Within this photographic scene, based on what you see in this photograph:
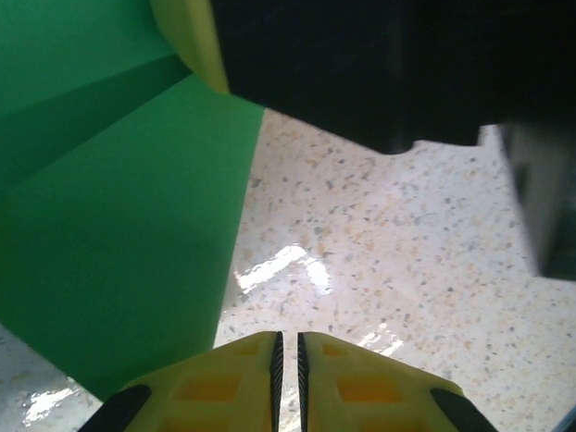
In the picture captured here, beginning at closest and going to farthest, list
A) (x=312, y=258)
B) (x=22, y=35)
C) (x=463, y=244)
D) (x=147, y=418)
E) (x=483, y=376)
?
(x=147, y=418) < (x=22, y=35) < (x=312, y=258) < (x=463, y=244) < (x=483, y=376)

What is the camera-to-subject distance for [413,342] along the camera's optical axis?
6.05 inches

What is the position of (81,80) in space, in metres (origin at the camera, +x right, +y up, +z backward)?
(-0.048, 0.032, -0.083)

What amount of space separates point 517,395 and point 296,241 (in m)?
0.175

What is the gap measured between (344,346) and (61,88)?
8.7 centimetres

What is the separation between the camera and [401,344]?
0.494 ft

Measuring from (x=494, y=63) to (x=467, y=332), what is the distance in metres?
0.151

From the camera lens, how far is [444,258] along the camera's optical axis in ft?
0.504

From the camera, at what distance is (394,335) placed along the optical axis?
14.8 cm

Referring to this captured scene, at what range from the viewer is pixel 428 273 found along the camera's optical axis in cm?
15.1

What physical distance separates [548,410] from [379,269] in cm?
17.8

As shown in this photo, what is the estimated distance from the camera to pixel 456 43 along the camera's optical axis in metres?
0.053

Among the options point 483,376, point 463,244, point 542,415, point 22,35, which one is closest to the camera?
point 22,35

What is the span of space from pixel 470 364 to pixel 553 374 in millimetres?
82

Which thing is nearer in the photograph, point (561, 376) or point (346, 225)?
point (346, 225)

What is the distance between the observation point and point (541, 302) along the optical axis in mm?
195

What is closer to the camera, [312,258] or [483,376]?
[312,258]

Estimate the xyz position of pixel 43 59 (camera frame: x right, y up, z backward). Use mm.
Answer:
(-55, 35, -80)

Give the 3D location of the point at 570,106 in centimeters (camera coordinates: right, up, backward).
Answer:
(2.8, 1.1, -3.6)

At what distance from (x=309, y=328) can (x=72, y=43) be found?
10.8 cm

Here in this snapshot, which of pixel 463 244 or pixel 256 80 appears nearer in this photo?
pixel 256 80

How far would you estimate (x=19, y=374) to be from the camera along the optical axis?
0.089 m

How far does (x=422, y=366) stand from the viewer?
0.522 feet
